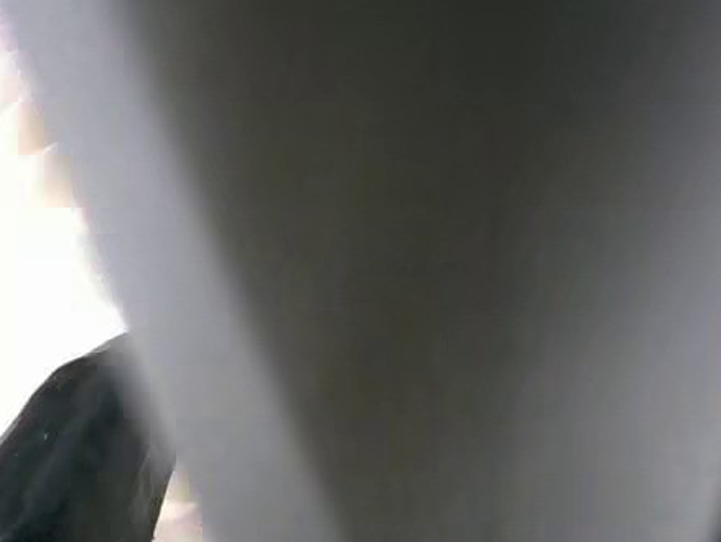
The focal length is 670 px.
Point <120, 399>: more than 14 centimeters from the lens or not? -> No
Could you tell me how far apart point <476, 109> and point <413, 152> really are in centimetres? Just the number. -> 0.5
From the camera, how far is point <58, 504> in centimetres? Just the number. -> 5.9
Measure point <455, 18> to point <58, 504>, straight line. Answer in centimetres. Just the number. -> 5.2
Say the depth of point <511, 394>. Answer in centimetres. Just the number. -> 5.2
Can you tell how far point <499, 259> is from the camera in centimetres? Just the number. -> 4.7
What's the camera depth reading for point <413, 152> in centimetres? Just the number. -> 4.3
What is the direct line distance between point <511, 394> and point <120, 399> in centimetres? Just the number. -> 4.1
